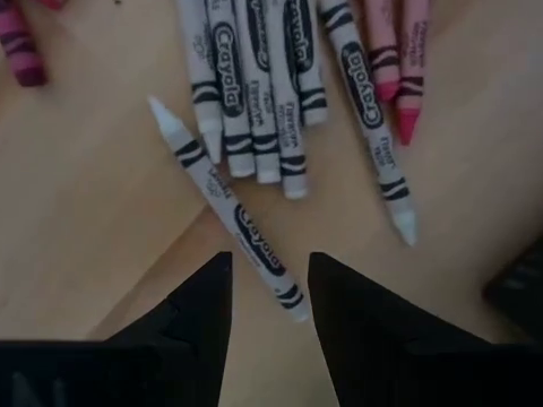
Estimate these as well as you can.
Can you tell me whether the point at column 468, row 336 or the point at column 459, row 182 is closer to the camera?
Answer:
The point at column 468, row 336.
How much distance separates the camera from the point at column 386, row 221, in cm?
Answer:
13.9cm.
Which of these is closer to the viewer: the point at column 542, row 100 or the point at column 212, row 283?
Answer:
The point at column 212, row 283.
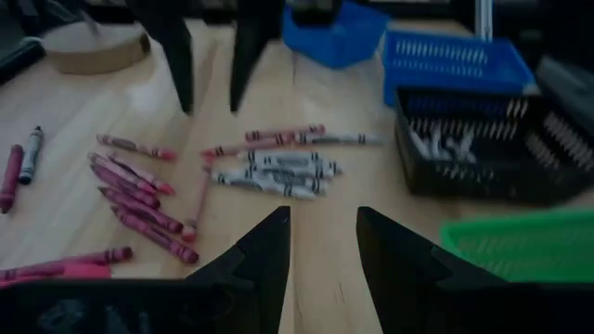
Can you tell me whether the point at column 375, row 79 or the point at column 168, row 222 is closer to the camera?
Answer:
The point at column 168, row 222.
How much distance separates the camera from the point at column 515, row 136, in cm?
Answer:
31.0cm.
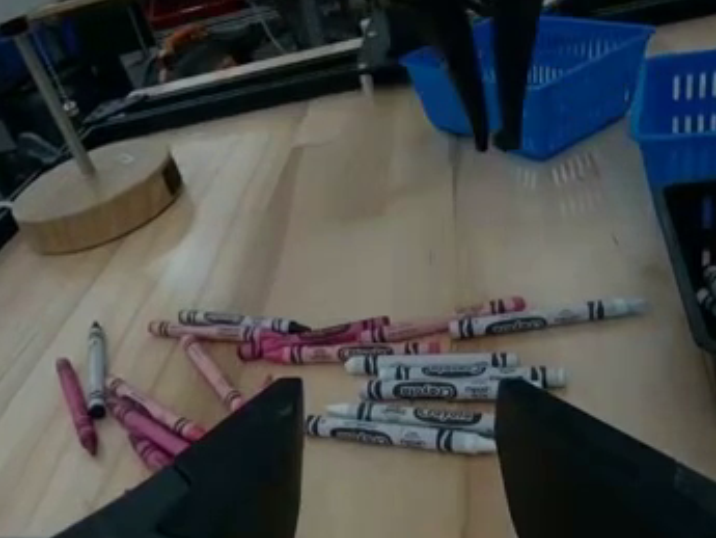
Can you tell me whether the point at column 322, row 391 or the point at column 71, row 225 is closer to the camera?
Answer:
The point at column 322, row 391.
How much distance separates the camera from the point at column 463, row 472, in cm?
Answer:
26.3cm.
